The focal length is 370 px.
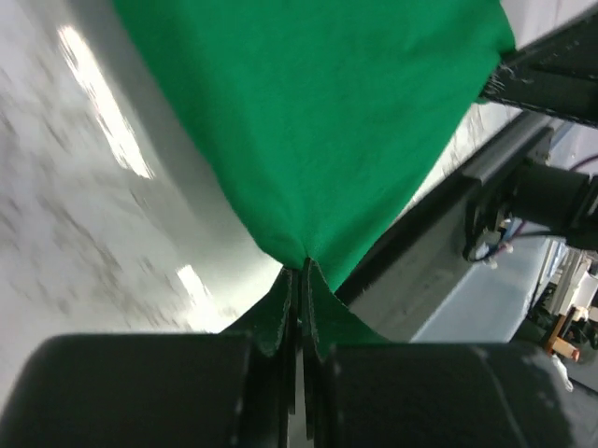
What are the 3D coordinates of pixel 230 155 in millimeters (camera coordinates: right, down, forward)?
(-26, -25, 129)

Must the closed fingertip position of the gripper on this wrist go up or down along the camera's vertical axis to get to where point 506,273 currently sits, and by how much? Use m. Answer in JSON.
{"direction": "down", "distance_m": 0.053}

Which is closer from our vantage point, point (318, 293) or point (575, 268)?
point (318, 293)

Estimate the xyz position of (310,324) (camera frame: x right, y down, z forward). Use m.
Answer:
(0.002, 0.023, 0.084)

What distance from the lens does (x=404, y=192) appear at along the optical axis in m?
0.188

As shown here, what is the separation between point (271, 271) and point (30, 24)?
0.416 ft

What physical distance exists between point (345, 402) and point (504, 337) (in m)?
0.850

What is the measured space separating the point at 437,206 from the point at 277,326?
0.826 feet

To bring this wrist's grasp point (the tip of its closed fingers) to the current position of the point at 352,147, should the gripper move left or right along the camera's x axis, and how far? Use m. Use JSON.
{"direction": "right", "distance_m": 0.024}

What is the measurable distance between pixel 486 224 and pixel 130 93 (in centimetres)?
35.5

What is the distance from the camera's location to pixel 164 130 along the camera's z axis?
0.119 m

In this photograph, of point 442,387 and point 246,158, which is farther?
point 246,158

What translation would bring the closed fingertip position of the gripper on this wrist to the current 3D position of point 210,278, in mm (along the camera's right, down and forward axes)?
(-38, 4, 5)

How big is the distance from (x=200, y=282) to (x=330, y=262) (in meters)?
0.056

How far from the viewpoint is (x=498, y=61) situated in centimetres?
21.9

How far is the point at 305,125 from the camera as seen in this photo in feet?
0.499

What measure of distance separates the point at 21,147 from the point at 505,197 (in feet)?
1.291

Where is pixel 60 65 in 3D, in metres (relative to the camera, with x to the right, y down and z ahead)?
(-0.063, -0.042, 0.094)

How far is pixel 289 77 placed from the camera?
5.63 inches

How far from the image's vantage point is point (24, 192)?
0.098 meters

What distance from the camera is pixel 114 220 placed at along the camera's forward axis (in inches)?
4.62

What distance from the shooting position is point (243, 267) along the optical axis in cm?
16.6

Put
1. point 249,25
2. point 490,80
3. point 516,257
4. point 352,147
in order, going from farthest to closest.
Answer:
point 516,257 > point 490,80 > point 352,147 > point 249,25

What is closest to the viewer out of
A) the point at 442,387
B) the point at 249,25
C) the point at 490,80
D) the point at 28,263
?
the point at 442,387

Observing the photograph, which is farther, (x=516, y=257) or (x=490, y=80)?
(x=516, y=257)

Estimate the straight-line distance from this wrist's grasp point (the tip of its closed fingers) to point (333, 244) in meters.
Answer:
0.024

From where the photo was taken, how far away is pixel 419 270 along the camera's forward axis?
30.5 cm
